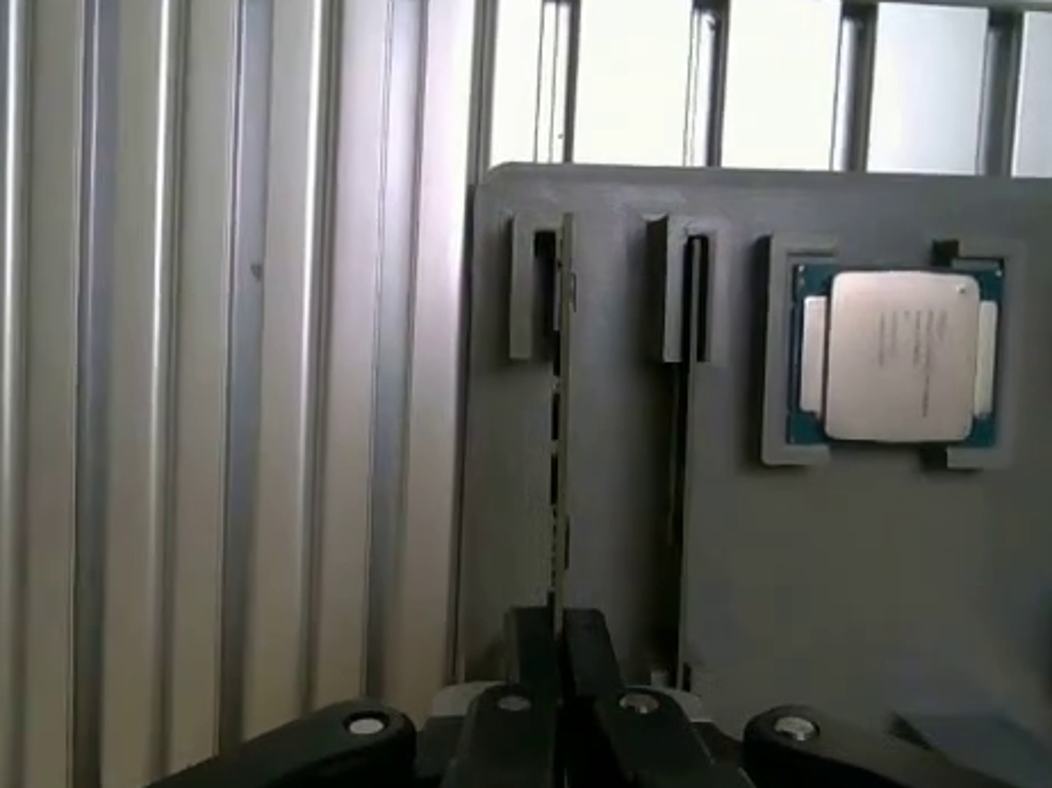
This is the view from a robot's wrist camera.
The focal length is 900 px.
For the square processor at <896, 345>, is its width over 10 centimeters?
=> No
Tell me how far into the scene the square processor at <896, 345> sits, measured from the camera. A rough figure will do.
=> Approx. 22 centimeters
